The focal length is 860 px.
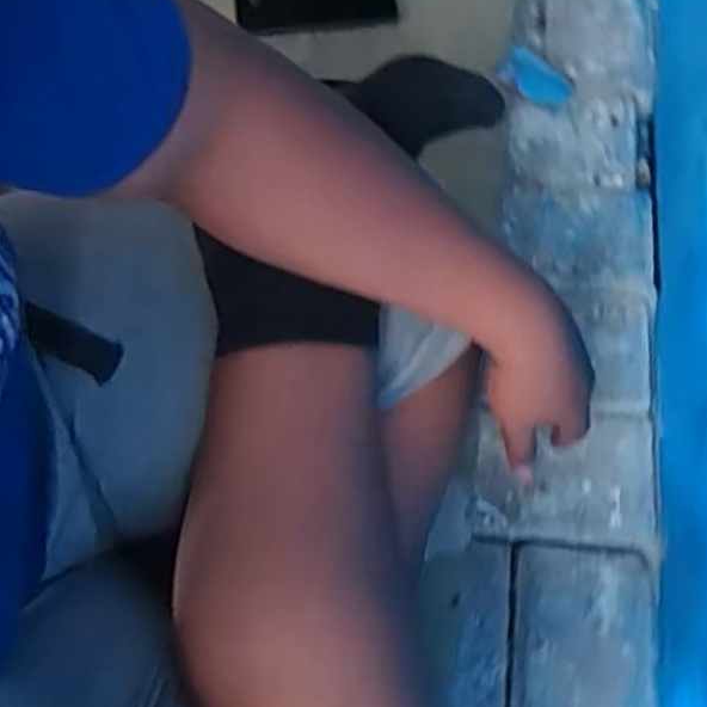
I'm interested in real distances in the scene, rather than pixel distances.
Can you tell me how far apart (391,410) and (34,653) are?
262 millimetres

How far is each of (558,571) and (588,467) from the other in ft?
0.282

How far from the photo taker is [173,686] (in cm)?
47.7

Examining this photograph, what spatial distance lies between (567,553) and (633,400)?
14.0cm

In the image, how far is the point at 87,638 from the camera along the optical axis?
18.87 inches

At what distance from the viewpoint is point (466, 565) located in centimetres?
68.6

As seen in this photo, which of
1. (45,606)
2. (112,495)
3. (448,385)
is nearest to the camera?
(45,606)

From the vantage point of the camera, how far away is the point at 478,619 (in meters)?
0.675

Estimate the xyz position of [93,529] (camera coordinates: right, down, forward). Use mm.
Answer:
(-162, 110, 535)

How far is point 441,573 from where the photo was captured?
2.203ft

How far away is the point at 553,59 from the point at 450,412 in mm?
394

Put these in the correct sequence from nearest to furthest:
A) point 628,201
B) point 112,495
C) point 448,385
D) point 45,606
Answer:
point 45,606, point 112,495, point 448,385, point 628,201

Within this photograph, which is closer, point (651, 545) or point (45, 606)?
point (45, 606)

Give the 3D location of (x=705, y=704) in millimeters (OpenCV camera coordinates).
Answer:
(223, 222, 549)

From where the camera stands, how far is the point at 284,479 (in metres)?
0.500

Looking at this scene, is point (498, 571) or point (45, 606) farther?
point (498, 571)

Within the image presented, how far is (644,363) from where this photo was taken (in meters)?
0.733

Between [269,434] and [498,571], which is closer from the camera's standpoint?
[269,434]

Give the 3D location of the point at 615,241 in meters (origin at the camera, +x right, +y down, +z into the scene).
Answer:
(0.237, -0.101, 0.774)

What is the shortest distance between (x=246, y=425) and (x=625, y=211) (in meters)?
0.451

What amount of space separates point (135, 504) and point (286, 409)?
123mm

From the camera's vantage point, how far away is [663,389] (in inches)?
29.58

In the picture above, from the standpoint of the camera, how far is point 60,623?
48.2cm
